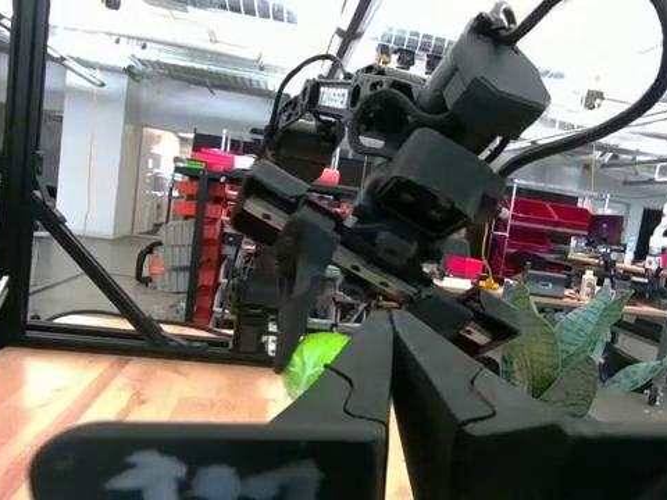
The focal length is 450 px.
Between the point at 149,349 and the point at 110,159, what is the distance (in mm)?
4687

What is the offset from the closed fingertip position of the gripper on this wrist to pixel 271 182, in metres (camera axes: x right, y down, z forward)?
(-0.047, -0.056, 0.141)

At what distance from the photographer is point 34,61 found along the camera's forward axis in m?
0.637

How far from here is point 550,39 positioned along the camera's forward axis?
359.1cm

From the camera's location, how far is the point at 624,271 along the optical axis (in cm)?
299.9

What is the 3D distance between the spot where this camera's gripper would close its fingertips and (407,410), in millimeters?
27

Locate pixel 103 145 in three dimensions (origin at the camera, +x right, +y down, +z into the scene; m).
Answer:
(-2.413, -1.102, 4.740)

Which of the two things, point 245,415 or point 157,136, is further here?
point 157,136

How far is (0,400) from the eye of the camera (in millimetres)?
514

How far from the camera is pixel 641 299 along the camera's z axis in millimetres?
3037

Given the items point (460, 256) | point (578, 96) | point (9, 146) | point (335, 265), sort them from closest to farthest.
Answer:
point (335, 265) → point (9, 146) → point (460, 256) → point (578, 96)

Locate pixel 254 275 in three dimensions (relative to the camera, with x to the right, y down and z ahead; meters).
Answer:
(-0.120, 0.039, 0.689)

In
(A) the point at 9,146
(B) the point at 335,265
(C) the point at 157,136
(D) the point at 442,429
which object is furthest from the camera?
(C) the point at 157,136

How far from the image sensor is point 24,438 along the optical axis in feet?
1.479

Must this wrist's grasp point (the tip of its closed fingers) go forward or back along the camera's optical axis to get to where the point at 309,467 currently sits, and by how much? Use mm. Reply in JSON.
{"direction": "back", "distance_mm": 74}

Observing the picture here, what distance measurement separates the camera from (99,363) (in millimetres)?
650

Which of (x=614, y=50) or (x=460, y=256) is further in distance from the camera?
(x=614, y=50)

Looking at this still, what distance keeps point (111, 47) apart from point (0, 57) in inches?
37.87

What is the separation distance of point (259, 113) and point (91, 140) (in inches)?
69.91

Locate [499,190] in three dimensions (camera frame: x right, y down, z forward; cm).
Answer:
(9.0, -3.2, 23.9)

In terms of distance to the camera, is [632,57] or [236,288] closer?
[236,288]

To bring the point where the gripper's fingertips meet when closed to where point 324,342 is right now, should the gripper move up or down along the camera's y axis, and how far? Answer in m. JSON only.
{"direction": "down", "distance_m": 0.030}

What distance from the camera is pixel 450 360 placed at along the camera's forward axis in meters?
0.075

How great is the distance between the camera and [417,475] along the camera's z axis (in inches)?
3.10

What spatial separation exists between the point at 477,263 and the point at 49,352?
2439 mm

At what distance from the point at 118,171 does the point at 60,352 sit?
15.148ft

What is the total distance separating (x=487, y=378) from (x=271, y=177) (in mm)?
201
